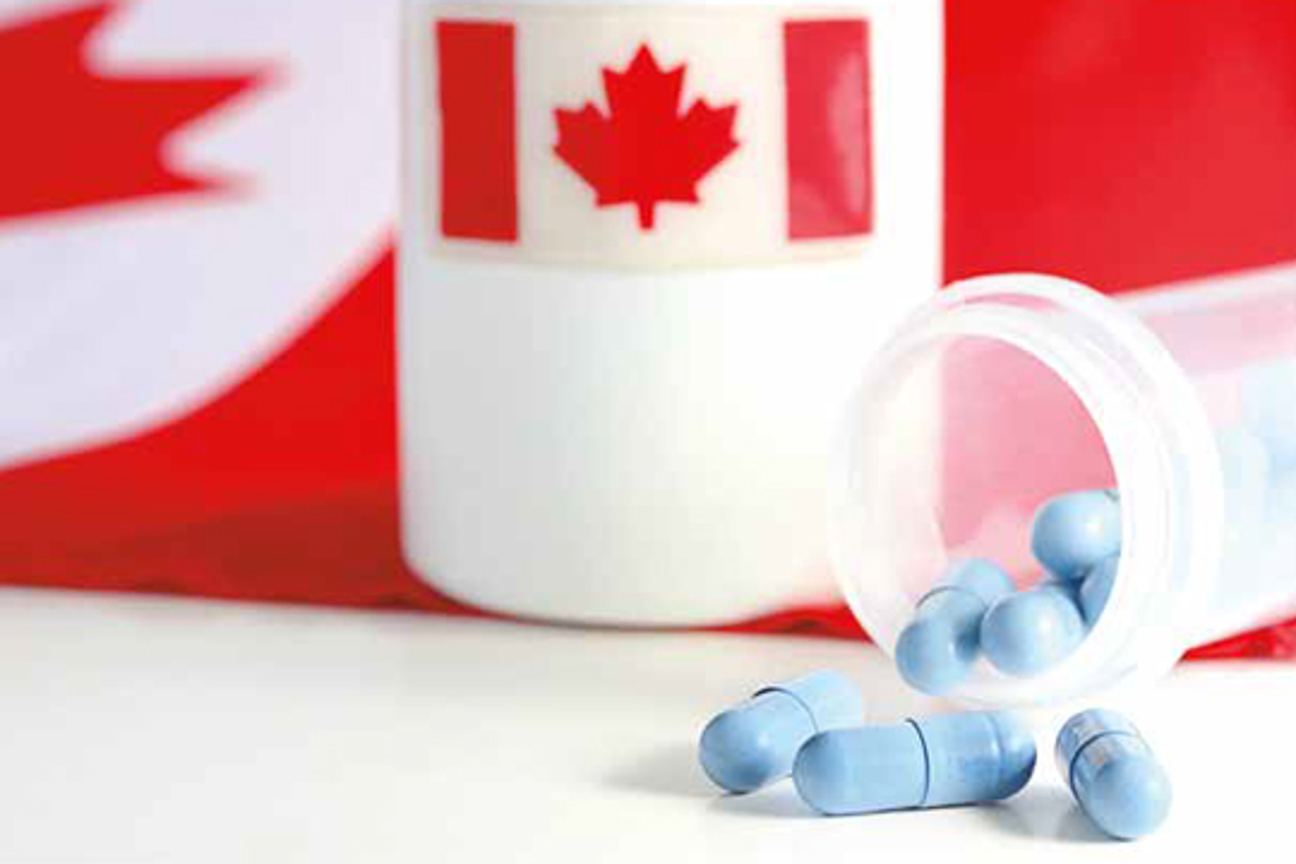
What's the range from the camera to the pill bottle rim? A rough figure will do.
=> about 31 centimetres
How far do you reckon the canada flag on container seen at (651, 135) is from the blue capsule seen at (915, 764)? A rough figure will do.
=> about 7 centimetres
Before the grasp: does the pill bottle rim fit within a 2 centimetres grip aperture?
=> no
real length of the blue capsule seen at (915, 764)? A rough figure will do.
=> about 2 centimetres
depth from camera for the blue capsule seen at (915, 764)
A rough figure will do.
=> about 31 centimetres
